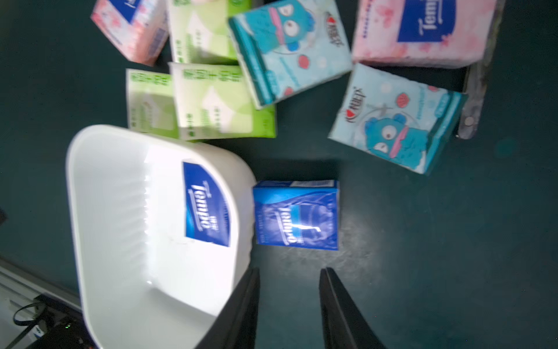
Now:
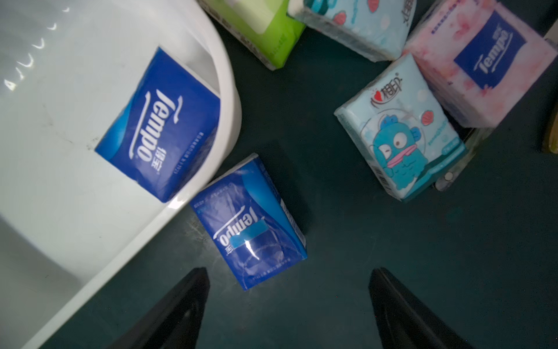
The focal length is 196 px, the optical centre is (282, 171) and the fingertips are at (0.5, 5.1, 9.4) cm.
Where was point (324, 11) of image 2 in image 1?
[274, 98]
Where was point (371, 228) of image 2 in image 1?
[420, 204]
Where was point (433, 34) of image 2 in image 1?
[366, 37]
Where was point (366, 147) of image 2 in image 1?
[366, 152]
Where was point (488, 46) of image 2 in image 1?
[421, 9]
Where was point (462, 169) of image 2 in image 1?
[481, 105]
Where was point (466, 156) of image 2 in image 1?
[471, 96]
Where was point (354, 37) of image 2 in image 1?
[307, 89]
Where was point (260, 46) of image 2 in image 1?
[255, 136]
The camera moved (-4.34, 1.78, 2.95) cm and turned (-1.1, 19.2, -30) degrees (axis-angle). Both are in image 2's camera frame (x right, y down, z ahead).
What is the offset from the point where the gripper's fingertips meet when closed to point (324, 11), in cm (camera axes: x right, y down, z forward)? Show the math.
In image 1: (274, 98)
Lens distortion: small
Without the rotation = (274, 98) rotated by (1.1, -19.2, 30) degrees = (250, 80)
Parallax in x = 250 − 324 = -74 px
Pixels from centre = 250 − 282 = -32 px
Depth = (focal length × move right − pixels from centre × move ahead) ÷ parallax = (196 × (-4.34) − (-32) × 2.95) ÷ (-74) = (-850.64 − (-94.4)) ÷ (-74) = -756.24 ÷ (-74) = 10.2 cm
Right of the camera ≈ 2.1 cm
Down from the camera ≈ -7.8 cm
From the fingertips = (right, down, depth) − fingertips = (2.1, -7.8, 10.2) − (0.5, 5.1, 9.4) = (1.6, -12.9, 0.8) cm
Would closing now pinch that exact spot? no
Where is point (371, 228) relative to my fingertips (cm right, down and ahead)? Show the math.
In image 1: (420, 204)
Lens distortion: small
Without the rotation = (420, 204) rotated by (1.1, -19.2, 30) degrees = (312, 236)
Parallax in x = 312 − 371 = -59 px
Pixels from centre = 312 − 282 = 30 px
Depth = (focal length × move right − pixels from centre × move ahead) ÷ parallax = (196 × (-4.34) − 30 × 2.95) ÷ (-59) = (-850.64 − 88.5) ÷ (-59) = -939.14 ÷ (-59) = 15.9 cm
Right of the camera ≈ 7.2 cm
Down from the camera ≈ 4.4 cm
From the fingertips = (right, down, depth) − fingertips = (7.2, 4.4, 15.9) − (0.5, 5.1, 9.4) = (6.7, -0.7, 6.5) cm
Would closing now pinch that exact spot? no
